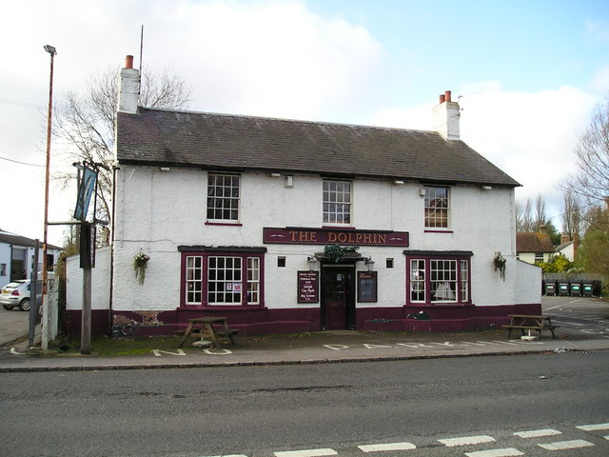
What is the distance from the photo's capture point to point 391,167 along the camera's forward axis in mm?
19469

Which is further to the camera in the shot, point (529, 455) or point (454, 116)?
point (454, 116)

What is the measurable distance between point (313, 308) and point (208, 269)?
12.2 feet

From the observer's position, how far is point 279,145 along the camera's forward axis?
1927 centimetres

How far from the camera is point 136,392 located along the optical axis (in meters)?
8.81

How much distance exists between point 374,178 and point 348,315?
488 centimetres

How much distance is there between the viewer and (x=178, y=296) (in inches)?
658

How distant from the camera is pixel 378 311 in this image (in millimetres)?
18594

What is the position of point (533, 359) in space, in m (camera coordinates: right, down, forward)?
(5.68, 3.25, 13.30)

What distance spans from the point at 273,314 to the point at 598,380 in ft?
32.2

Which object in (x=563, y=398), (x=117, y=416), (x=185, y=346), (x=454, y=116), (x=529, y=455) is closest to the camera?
(x=529, y=455)

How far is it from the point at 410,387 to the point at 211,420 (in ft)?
13.1

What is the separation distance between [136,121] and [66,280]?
5846mm

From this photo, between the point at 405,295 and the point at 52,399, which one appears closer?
the point at 52,399

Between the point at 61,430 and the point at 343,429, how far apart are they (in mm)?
3452

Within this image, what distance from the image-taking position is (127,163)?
16422 mm

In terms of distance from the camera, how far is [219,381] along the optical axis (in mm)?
9953

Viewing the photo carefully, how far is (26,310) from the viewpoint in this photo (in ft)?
97.5

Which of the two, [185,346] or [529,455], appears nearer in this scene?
[529,455]

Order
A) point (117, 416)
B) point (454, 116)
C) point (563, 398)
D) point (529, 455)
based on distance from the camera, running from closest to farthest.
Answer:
point (529, 455)
point (117, 416)
point (563, 398)
point (454, 116)

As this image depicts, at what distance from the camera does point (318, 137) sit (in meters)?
20.5

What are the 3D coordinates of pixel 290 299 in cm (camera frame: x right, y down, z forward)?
(-46, 235, 1775)

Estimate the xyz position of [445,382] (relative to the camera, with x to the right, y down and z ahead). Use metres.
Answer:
(2.65, 2.89, 10.06)
